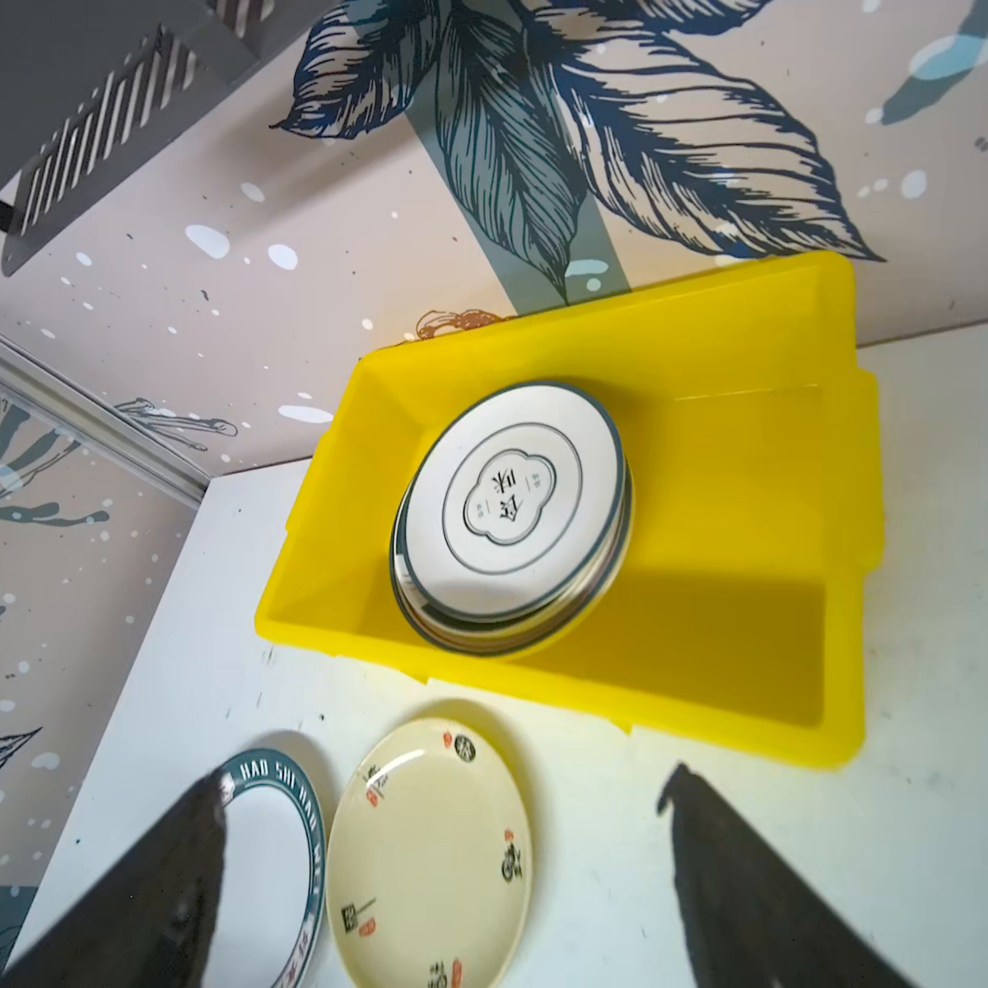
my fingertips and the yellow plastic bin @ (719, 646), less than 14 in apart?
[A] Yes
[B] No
[A] Yes
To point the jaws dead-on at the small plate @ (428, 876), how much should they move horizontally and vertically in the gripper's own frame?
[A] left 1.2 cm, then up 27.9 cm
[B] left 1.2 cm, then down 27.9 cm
[B] left 1.2 cm, then down 27.9 cm
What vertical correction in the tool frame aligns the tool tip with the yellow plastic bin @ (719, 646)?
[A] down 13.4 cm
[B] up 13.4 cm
[A] down 13.4 cm
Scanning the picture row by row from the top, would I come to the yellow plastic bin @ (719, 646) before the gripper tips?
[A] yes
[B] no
[A] yes
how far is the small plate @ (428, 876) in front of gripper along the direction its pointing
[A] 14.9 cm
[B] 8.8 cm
[A] 14.9 cm
